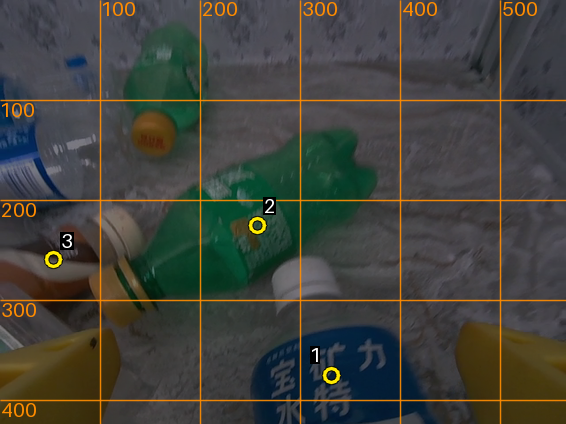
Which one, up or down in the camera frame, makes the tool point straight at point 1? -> down
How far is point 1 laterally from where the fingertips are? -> right by 0.014 m
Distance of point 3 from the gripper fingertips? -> 0.142 m
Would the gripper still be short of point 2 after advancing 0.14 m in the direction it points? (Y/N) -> N
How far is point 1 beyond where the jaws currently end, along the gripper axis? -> 0.007 m
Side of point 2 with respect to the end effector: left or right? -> left
